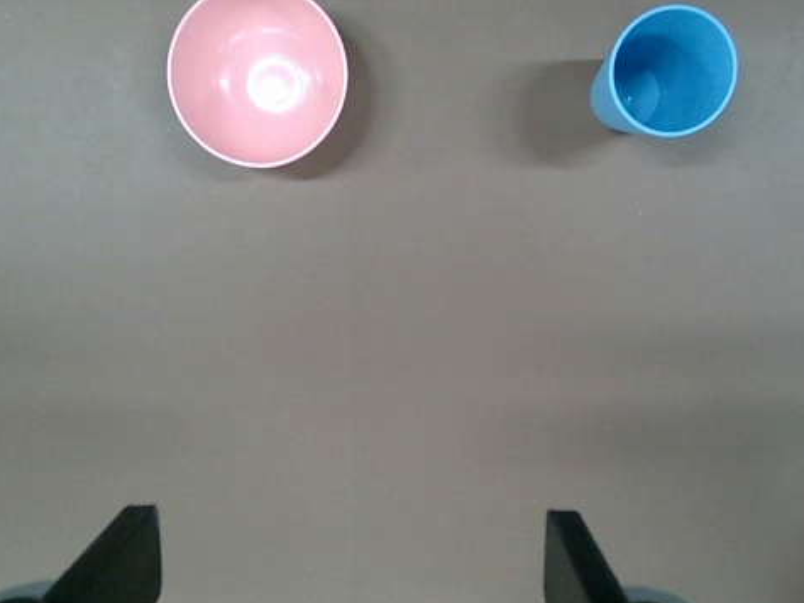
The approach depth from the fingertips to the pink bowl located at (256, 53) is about 0.385 metres.
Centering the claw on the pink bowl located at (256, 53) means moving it 0.102 metres to the left and 0.202 metres up.
